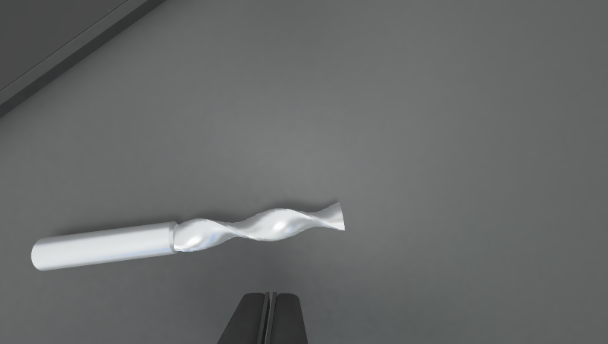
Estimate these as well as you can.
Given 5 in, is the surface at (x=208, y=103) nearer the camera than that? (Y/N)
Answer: Y.
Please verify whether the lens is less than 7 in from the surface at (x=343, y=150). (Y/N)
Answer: Y.
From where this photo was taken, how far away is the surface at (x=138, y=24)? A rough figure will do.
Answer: About 4 in.
